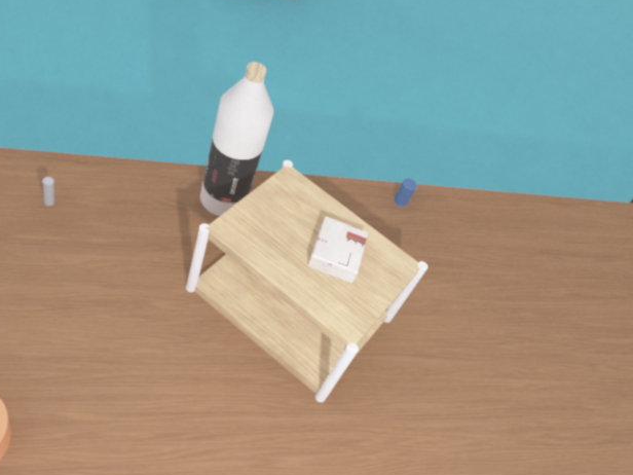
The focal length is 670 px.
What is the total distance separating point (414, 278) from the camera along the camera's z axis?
1.080 m

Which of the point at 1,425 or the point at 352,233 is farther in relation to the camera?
the point at 352,233

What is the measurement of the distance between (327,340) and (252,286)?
0.156 m

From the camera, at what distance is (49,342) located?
0.996 meters

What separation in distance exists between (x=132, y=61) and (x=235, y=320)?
1887 mm

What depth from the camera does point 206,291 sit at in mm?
1103

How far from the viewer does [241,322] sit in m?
1.087

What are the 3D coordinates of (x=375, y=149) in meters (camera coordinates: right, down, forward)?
(0.241, -0.359, 2.737)

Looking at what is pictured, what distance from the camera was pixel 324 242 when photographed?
1.003m

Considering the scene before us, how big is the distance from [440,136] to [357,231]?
197.6 cm

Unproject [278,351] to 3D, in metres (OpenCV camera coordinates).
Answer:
(-0.060, 0.182, 1.073)

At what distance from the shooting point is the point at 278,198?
1.068 meters

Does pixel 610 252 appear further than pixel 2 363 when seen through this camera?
Yes

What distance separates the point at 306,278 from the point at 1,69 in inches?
77.90

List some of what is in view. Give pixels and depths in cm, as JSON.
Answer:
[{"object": "bottle", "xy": [237, 142], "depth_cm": 108.2}, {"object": "cylinder", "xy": [405, 192], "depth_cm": 133.7}]

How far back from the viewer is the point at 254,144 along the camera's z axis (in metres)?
1.094

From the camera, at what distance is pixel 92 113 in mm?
2438
